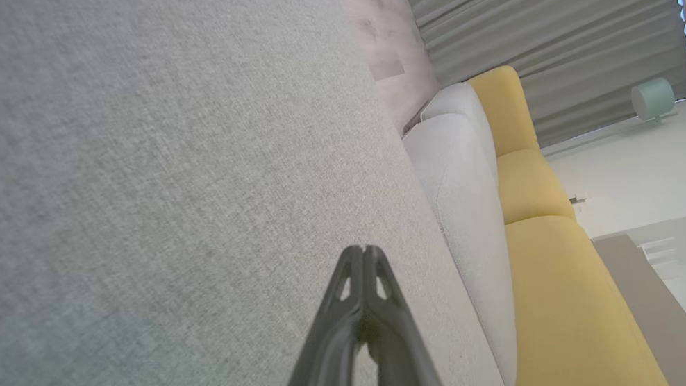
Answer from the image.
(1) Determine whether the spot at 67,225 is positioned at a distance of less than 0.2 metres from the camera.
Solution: yes
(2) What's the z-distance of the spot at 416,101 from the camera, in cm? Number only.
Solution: 230.0
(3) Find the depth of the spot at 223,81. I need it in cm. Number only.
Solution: 16.8
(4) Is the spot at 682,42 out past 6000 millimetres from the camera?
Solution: no
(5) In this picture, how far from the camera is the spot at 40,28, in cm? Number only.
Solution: 11.1
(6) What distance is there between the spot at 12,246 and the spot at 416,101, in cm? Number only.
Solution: 236.5
